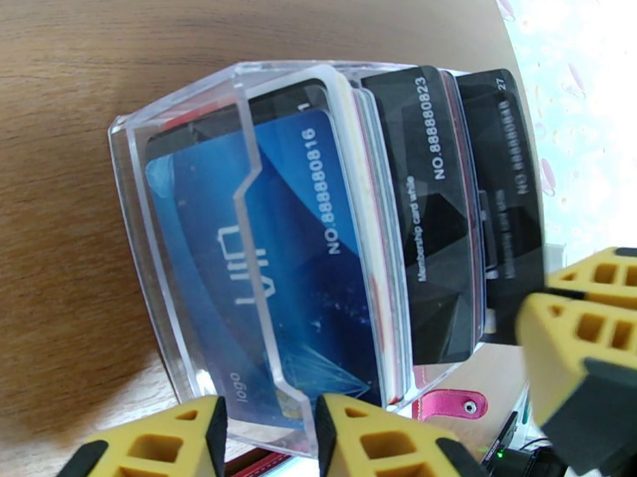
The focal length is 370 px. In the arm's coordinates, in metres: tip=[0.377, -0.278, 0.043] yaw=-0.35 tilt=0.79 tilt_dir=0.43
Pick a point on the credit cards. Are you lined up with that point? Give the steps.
Credit cards: at (276, 246)
Spot straight below the gripper: (285, 403)
Gap right in the picture: about -0.012 m
Gap up in the picture: about 0.044 m
Picture right, in the arm's axes = (cos(yaw), sin(yaw)) = (cos(-0.35), sin(-0.35)) = (0.939, -0.343)
Picture up, in the arm's axes = (-sin(yaw), cos(yaw)) = (0.343, 0.939)
Move = gap right * picture right + gap up * picture up = -0.012 * (0.939, -0.343) + 0.044 * (0.343, 0.939) = (0.004, 0.045) m
Goal = tip + move = (0.377, -0.278) + (0.004, 0.045) = (0.381, -0.233) m
Distance to move = sqrt(0.004^2 + 0.045^2) = 0.045 m
Lined up (within 0.02 m)? 0.045 >= 0.02, so no
